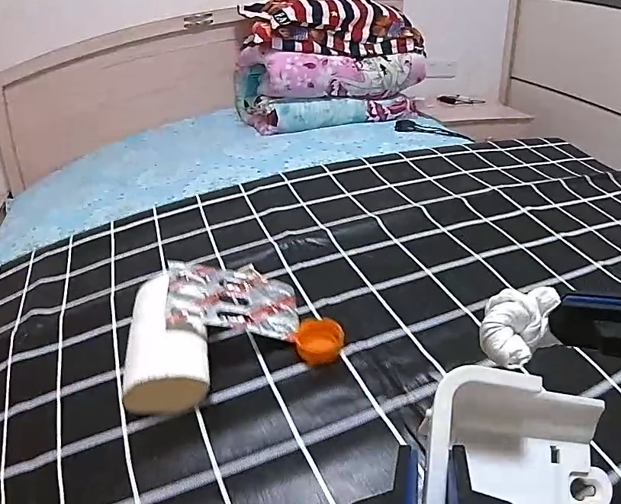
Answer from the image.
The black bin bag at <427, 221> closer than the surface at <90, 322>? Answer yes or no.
No black bin bag in this image
